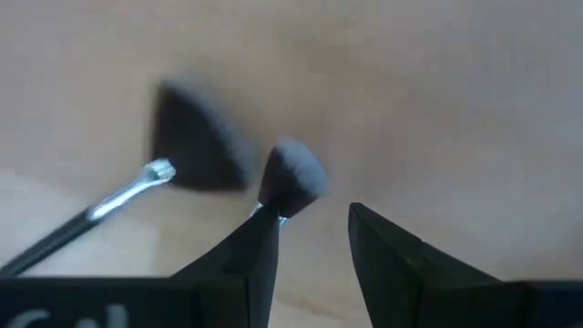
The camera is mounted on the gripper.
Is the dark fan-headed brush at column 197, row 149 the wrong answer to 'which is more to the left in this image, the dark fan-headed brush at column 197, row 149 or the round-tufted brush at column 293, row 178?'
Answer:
No.
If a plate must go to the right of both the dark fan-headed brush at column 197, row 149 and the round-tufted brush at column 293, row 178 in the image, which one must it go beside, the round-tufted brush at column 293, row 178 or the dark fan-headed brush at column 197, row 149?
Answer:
The round-tufted brush.
